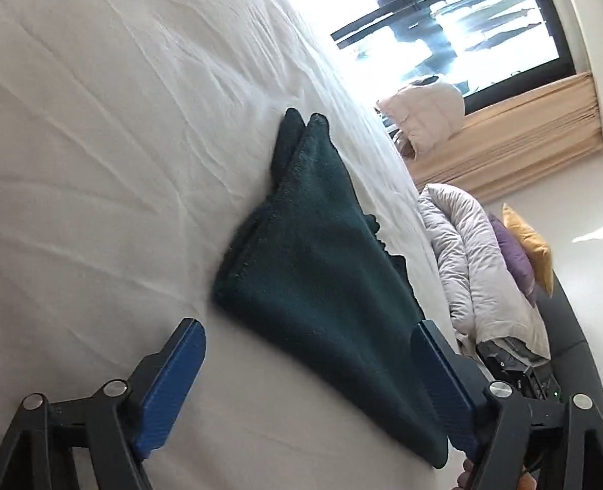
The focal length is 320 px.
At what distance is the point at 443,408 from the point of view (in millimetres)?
75

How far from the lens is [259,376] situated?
0.438 feet

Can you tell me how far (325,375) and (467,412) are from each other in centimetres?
11.8

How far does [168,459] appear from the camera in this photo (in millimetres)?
79

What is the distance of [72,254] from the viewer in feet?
0.257

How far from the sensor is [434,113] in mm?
1662

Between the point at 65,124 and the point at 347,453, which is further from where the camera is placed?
the point at 347,453

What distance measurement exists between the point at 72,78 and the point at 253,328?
0.138m

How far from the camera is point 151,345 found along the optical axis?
0.095m

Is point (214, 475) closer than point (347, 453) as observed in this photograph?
Yes

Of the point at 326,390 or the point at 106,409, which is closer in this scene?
the point at 106,409

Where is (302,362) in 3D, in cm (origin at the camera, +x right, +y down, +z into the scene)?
(0.0, 6.4, 16.3)

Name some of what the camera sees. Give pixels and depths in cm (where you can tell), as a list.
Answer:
- dark green folded cloth (327,267)
- bunched grey-white duvet (471,257)
- puffy jacket (425,112)
- white bed sheet (58,138): 8.0 cm

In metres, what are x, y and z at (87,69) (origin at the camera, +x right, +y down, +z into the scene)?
(-0.092, -0.073, 0.093)

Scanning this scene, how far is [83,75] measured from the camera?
9.1 centimetres

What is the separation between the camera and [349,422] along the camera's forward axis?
0.576ft

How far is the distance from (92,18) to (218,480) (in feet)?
0.691
